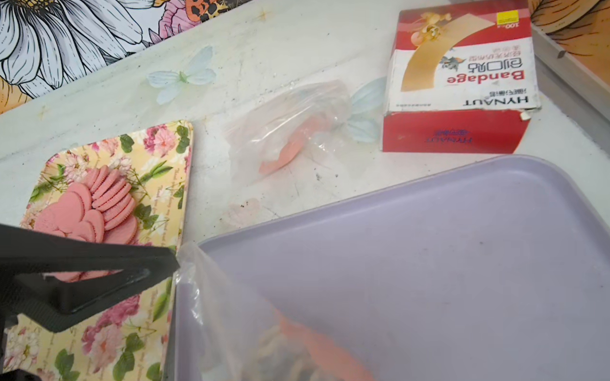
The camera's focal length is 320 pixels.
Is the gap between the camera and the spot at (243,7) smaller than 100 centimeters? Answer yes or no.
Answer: yes
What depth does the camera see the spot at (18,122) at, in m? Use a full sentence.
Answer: From where the picture was taken, the spot at (18,122) is about 0.472 meters away.
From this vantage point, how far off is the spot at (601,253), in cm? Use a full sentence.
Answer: The distance from the camera to the spot at (601,253) is 23.7 centimeters.
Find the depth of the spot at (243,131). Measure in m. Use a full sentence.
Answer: Looking through the camera, the spot at (243,131) is about 0.365 meters away.
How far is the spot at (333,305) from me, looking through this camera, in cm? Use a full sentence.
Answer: The z-distance from the camera to the spot at (333,305) is 23.9 centimeters.
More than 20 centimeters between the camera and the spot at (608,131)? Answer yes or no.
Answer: yes
